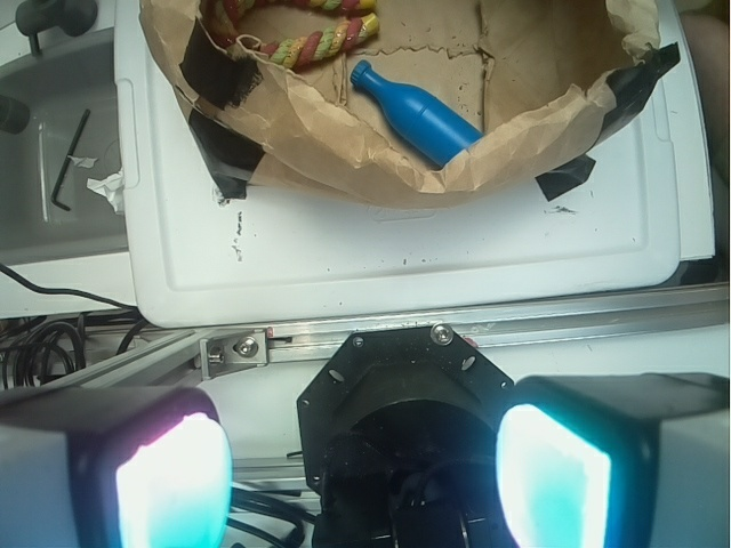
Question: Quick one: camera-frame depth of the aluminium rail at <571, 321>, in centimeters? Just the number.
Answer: 28.2

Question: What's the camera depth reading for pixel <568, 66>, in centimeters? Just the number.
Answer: 25.3

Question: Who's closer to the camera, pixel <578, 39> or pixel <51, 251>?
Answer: pixel <578, 39>

